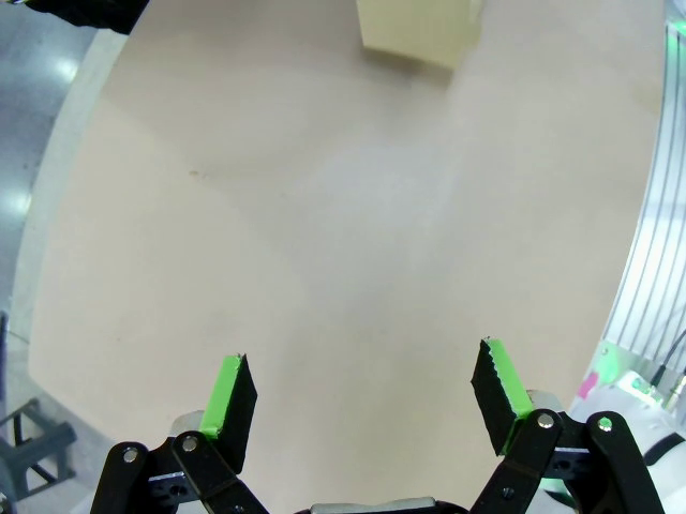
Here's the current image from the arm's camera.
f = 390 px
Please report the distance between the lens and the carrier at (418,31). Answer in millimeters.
288 mm.
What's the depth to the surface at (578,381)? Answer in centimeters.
32.8 cm.
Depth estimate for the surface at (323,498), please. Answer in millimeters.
351 mm.
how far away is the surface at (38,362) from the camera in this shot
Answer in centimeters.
37.7 cm.
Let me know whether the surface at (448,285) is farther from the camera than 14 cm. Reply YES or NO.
YES.
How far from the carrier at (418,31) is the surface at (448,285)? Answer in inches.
8.9 in.
